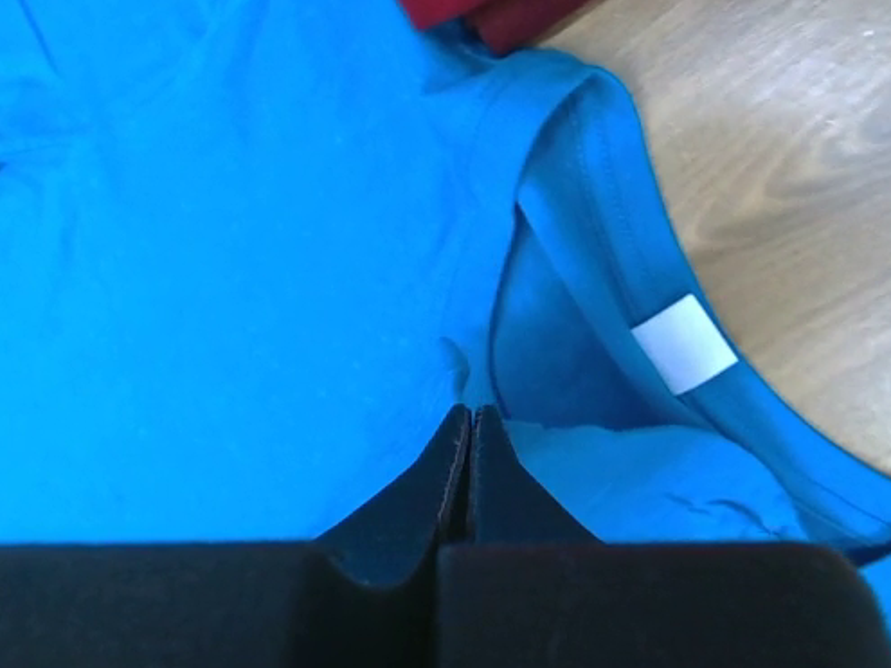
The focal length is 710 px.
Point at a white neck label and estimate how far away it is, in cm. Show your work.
Location: (683, 341)
Edges: (662, 311), (707, 379)
Size in pixels = sqrt((707 - 662)^2 + (379 - 311)^2) = 82 px
True size ≈ 2.5 cm
Depth = focal length * true size / size in pixels = 710 * 2.5 / 82 = 21.6 cm
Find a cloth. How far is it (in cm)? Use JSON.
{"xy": [251, 224], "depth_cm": 26.6}
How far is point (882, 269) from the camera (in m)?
0.203
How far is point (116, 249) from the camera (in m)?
0.290
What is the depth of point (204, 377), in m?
0.289
